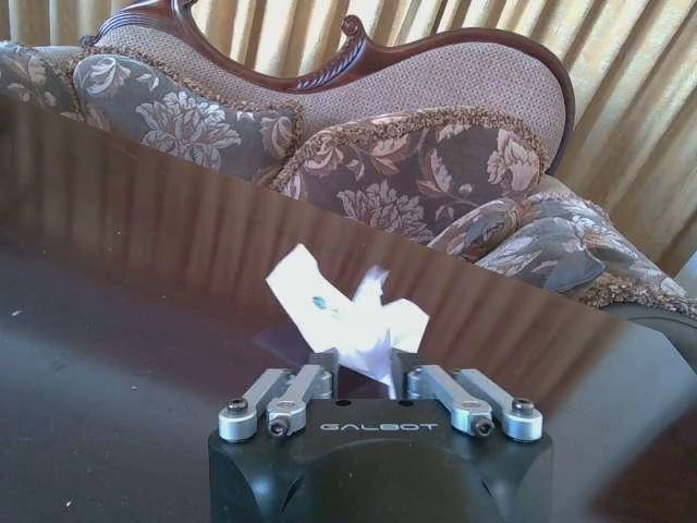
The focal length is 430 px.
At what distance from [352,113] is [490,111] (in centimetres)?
44.7

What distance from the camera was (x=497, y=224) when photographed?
0.914m

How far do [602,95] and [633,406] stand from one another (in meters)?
1.979

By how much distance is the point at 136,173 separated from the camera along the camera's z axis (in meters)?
0.334

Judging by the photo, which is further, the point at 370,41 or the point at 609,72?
the point at 609,72

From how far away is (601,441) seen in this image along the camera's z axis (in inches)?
9.47

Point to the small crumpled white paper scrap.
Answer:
[346, 317]

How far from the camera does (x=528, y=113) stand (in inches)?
52.18

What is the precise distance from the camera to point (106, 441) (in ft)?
0.500

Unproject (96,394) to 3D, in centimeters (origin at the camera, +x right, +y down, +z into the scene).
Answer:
(-9.7, 5.2, 16.5)

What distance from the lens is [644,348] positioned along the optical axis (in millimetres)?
360

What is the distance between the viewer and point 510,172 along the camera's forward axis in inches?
47.28

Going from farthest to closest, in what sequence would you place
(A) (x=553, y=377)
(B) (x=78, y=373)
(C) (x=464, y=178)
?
(C) (x=464, y=178), (A) (x=553, y=377), (B) (x=78, y=373)

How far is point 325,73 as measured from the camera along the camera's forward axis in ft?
4.749

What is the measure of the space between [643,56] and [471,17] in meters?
0.721

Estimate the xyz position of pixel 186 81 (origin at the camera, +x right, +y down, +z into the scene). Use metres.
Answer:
(-0.489, -0.568, 1.316)

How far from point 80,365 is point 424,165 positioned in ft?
3.810

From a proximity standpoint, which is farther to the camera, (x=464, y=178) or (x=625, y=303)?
(x=464, y=178)
